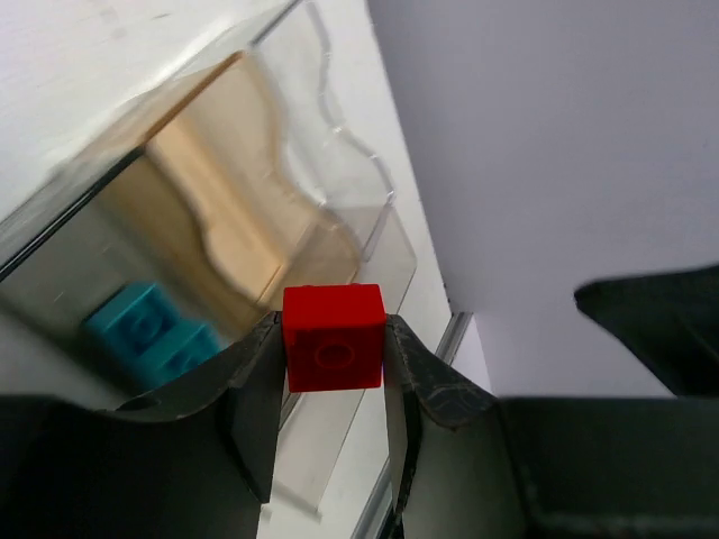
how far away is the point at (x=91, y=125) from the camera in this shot 22.1cm from the camera.
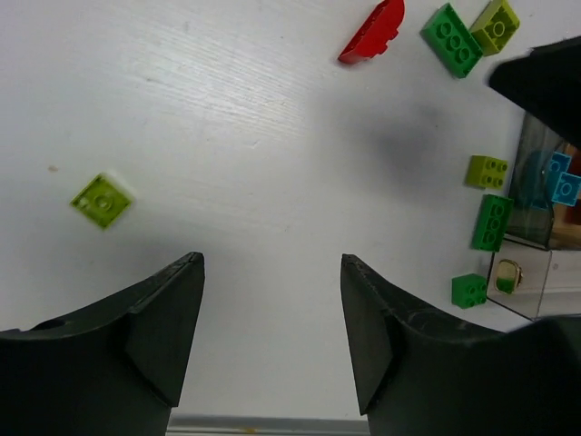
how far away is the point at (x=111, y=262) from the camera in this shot 30.1cm from the camera.
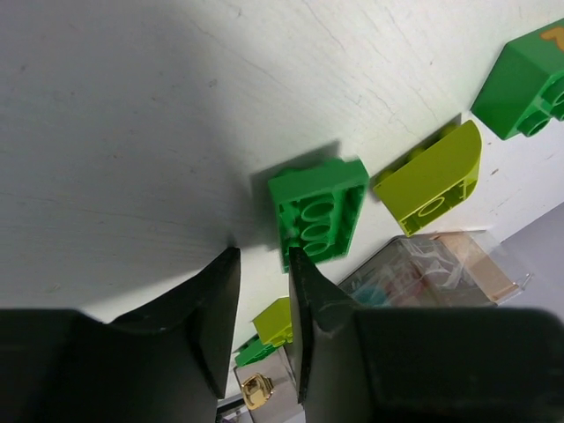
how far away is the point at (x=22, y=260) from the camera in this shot 9.6cm from the camera.
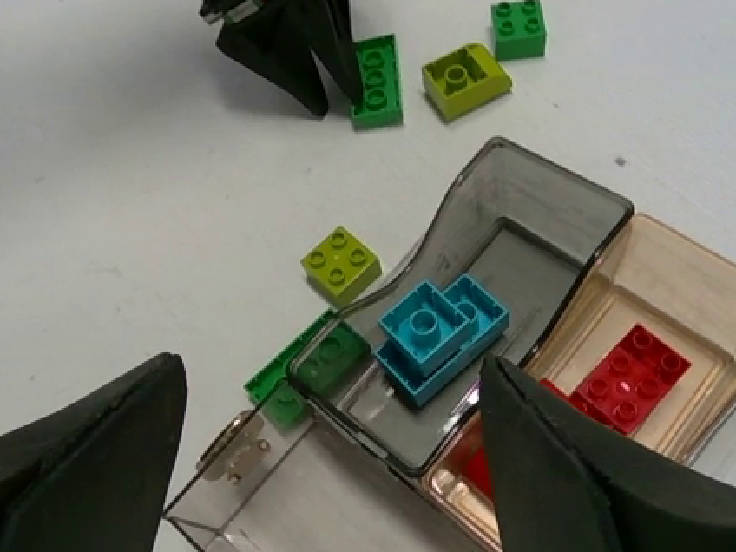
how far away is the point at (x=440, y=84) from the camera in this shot 43.4cm from the camera.
